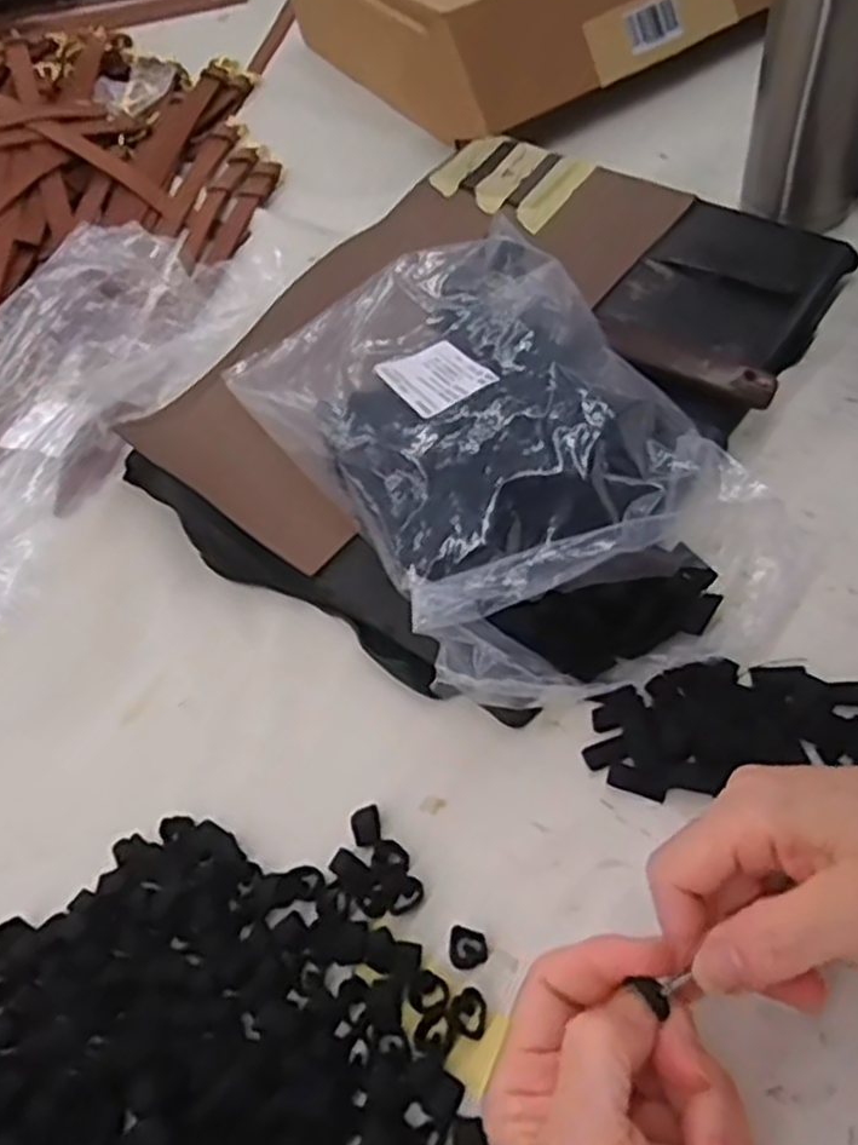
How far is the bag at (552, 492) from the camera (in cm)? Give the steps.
Endpoints: (395, 260), (684, 664)
True size ≈ 23.8 cm
Size in the image = √((684 − 395)² + (664 − 260)²) = 497 px
Focal length ≈ 850 px
Depth = focal length × true size / size in the image = 850 × 23.8 / 497 = 40.7 cm
